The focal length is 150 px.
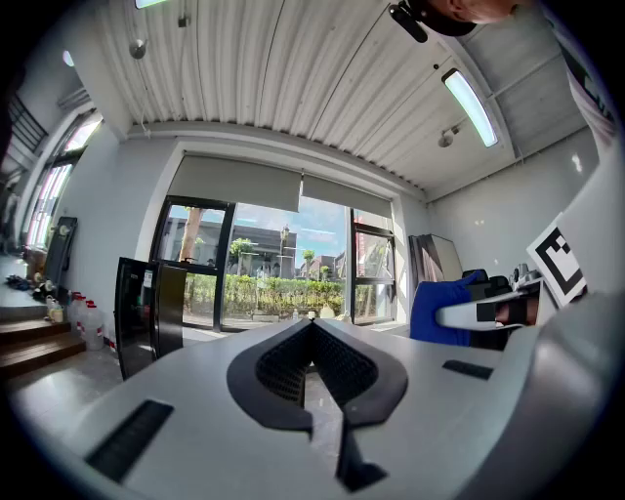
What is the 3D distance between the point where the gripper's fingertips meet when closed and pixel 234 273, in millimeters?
1867

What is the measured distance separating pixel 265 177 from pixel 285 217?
62.7 centimetres

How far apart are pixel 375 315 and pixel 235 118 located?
363.7cm

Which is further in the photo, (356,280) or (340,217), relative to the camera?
(340,217)

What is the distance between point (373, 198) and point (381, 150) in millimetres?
823

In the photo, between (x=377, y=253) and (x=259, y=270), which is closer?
(x=259, y=270)

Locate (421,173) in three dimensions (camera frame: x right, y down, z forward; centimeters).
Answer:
(205.9, -138.6, 220.8)

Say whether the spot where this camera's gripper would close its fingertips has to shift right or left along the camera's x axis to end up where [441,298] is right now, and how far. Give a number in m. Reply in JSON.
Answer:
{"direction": "right", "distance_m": 0.153}

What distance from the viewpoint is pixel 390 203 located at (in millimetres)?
2601

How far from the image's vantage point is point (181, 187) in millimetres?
1457

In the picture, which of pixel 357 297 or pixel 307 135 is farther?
pixel 357 297

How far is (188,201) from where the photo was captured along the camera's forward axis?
59.79 inches

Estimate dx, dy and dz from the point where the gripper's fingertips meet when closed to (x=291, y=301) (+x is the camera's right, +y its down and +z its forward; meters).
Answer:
(-0.269, 0.667, 1.786)

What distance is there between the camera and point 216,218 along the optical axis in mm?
1662

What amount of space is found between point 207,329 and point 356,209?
262.8cm

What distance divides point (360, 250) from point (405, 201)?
1356mm

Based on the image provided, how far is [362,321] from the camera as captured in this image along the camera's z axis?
2085 mm

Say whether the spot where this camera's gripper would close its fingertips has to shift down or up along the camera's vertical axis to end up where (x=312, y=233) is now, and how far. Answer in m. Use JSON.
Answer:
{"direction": "up", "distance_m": 0.256}

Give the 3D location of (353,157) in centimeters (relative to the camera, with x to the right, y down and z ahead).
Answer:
(65.8, -141.0, 206.2)

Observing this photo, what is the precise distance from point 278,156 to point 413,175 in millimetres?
2433

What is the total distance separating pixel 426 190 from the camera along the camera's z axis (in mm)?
2661

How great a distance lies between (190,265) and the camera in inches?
56.93

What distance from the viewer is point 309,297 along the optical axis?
6.548 ft

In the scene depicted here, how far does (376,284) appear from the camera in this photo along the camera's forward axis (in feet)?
7.613

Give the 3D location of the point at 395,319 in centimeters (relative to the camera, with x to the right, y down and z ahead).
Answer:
(145.6, 125.9, 221.1)
